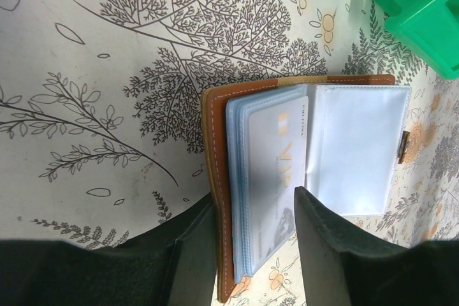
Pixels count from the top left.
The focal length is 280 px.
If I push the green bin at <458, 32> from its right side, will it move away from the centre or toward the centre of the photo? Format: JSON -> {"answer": "toward the centre"}
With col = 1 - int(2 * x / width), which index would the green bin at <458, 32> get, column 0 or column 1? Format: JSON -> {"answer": "column 0"}
